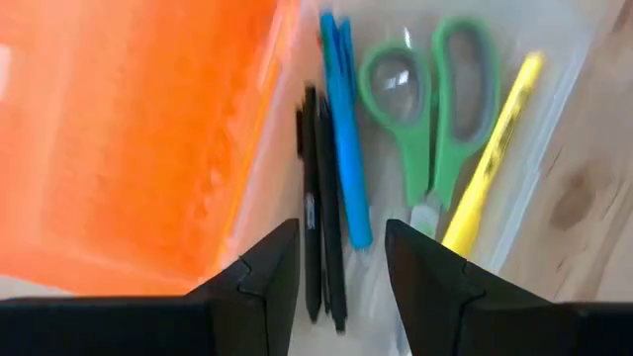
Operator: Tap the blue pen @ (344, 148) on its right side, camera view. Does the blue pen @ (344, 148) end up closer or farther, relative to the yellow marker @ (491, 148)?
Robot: farther
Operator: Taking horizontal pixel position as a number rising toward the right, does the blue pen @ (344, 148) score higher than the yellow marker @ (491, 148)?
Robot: no
